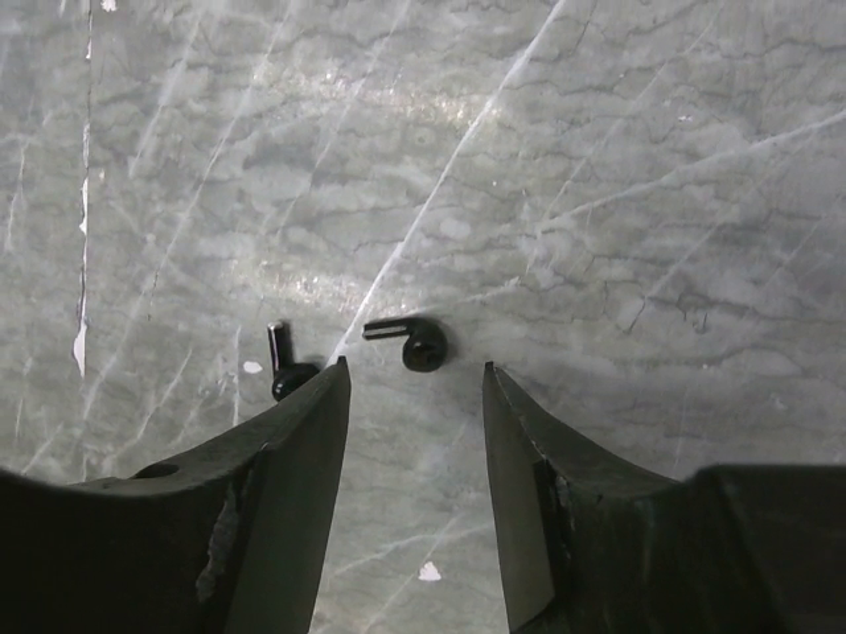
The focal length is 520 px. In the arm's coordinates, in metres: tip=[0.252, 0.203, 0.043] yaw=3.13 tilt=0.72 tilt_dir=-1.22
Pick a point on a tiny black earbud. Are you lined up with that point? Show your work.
Tiny black earbud: at (427, 346)
Spot straight below the gripper: (441, 353)
Gap right in the picture ≈ -0.004 m
Gap up in the picture ≈ 0.003 m
Picture right, in the arm's axes = (cos(yaw), sin(yaw)) = (cos(3.13), sin(3.13)) = (-1.000, 0.012)
Picture up, in the arm's axes = (-sin(yaw), cos(yaw)) = (-0.012, -1.000)
Move = gap right × picture right + gap up × picture up = -0.004 × (-1.000, 0.012) + 0.003 × (-0.012, -1.000) = (0.004, -0.003) m
Goal = tip + move = (0.252, 0.203) + (0.004, -0.003) = (0.256, 0.200) m
Length of the move = √(0.004² + (-0.003)²) = 0.005 m
Lined up (within 0.02 m)? 0.005 < 0.02, so yes
